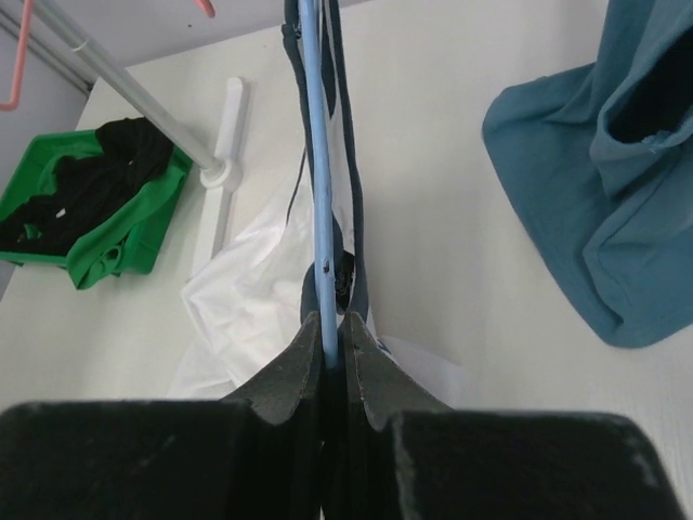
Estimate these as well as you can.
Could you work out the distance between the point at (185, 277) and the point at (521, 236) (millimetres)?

439

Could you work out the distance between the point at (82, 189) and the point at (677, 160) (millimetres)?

746

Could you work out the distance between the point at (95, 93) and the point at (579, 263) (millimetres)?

969

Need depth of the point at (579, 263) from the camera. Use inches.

16.1

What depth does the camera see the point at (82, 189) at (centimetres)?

66.4

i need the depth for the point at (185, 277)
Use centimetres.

59.4

